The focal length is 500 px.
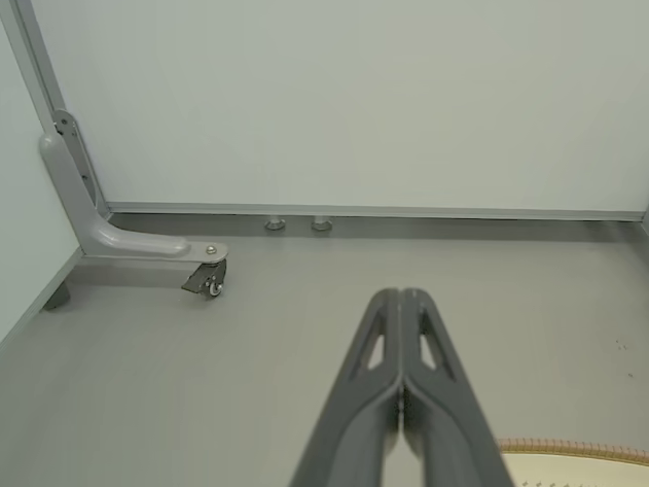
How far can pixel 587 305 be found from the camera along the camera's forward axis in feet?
2.612

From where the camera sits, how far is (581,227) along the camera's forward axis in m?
0.979

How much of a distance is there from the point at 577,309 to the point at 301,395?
47.7 cm

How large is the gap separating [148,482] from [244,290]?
35.4cm

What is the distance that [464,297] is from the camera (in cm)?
82.8

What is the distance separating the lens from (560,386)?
0.665 meters

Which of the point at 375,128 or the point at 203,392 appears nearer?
the point at 203,392

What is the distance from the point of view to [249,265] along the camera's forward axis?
0.931 meters

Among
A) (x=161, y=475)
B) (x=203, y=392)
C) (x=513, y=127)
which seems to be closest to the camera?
(x=161, y=475)

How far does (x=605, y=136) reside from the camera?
803 mm

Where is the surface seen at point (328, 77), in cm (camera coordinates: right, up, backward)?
(1.0, 24.6, -80.1)

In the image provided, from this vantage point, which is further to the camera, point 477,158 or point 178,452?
point 477,158

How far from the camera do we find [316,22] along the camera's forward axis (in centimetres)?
76.3

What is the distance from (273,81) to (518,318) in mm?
532

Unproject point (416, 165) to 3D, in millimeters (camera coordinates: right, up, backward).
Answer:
(157, 131, -864)

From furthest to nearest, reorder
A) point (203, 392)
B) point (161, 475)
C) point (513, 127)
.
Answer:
point (513, 127)
point (203, 392)
point (161, 475)

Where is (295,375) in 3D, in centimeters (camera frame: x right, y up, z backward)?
(-4.1, -19.0, -71.7)

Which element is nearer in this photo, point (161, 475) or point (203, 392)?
point (161, 475)

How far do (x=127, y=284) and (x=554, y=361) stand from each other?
2.344 ft

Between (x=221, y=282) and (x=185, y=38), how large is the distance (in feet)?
1.203

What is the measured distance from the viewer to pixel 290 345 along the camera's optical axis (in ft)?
2.510

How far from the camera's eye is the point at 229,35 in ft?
2.577

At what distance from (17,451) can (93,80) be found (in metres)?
0.544
